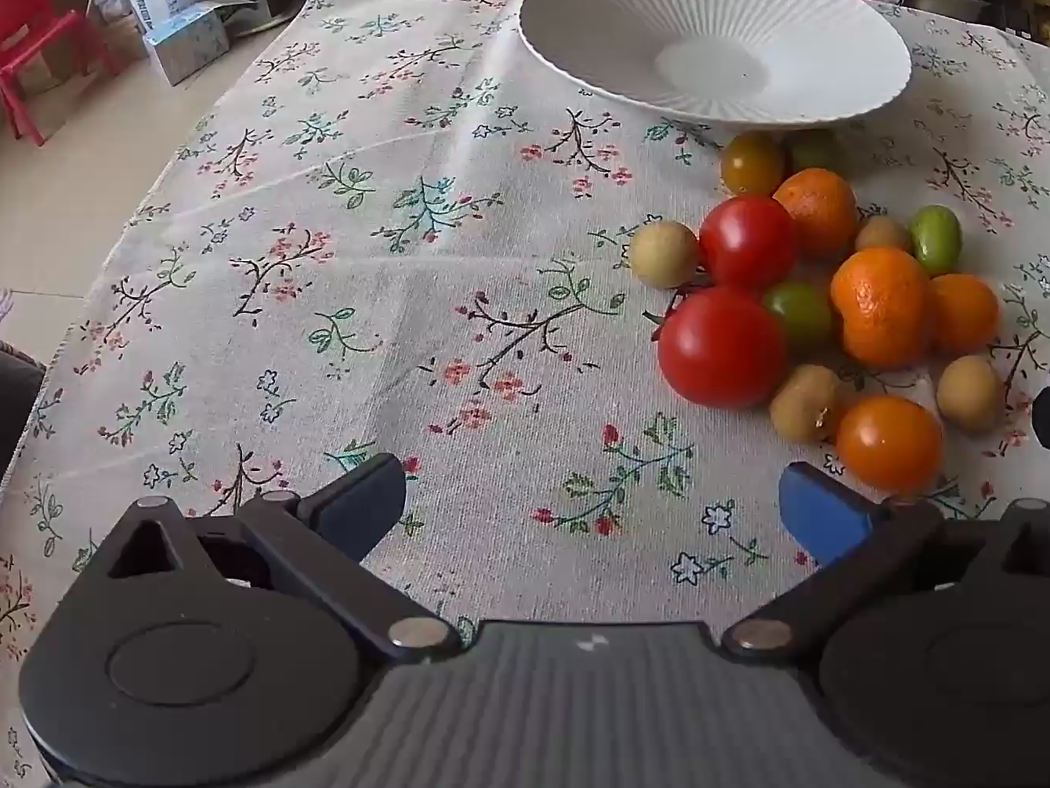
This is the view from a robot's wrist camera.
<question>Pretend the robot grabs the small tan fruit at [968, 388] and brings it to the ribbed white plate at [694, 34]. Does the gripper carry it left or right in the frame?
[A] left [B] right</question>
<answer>A</answer>
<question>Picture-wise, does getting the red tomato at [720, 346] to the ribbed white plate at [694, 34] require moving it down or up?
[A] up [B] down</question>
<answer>A</answer>
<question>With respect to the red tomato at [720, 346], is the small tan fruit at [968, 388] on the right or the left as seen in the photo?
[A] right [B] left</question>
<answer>A</answer>
